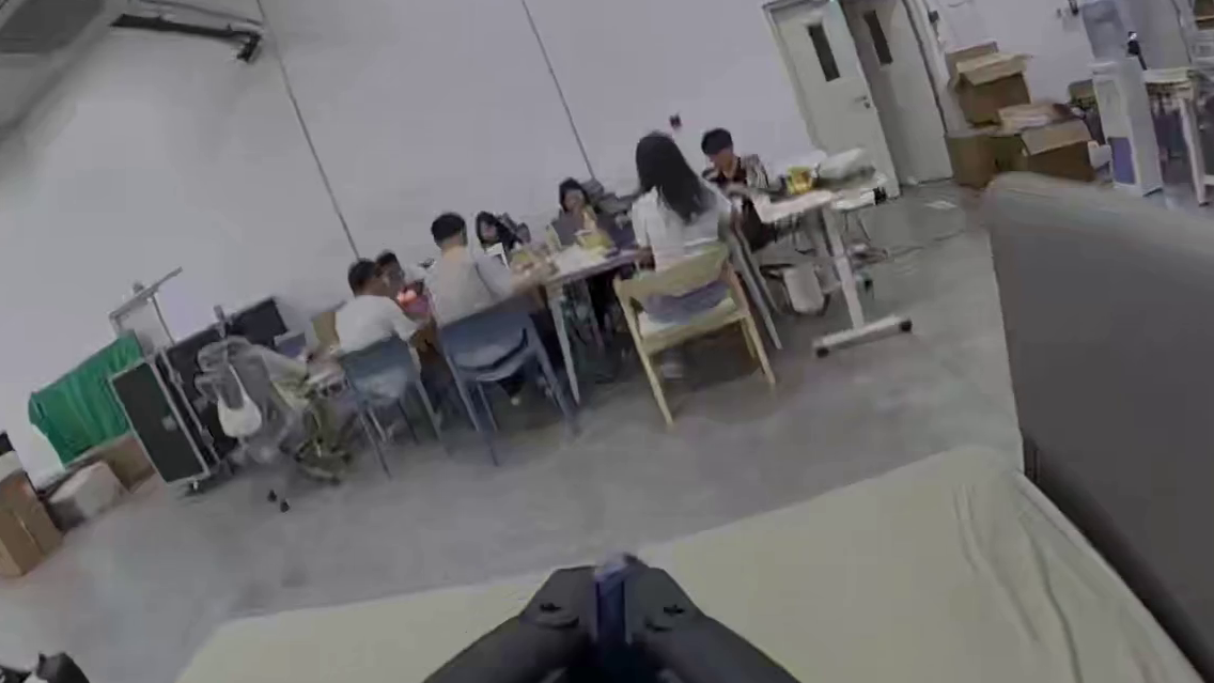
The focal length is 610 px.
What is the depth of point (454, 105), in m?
5.499
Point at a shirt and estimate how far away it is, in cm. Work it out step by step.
Location: (465, 282)
Edges: (427, 291), (503, 266)
Size in the image = sqrt((503 - 427)^2 + (291 - 266)^2) = 80 px
Actual size ≈ 41.9 cm
Distance = focal length * actual size / size in the image = 610 * 41.9 / 80 = 319.5 cm
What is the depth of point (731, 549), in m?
1.077
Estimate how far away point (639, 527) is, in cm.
210.9
